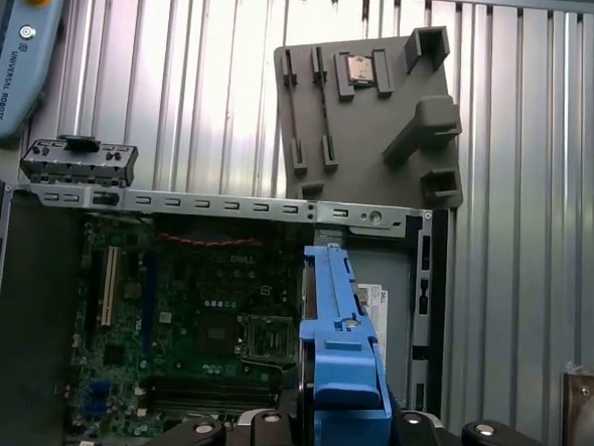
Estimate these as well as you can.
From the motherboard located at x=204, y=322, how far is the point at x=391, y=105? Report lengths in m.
0.334
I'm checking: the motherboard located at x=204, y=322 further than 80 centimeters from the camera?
No.
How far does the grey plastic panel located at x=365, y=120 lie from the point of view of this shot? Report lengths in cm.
47.9
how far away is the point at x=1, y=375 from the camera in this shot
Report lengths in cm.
31.0
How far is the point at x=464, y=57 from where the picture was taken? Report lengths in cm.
50.0
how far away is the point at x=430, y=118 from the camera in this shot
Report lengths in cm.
33.8
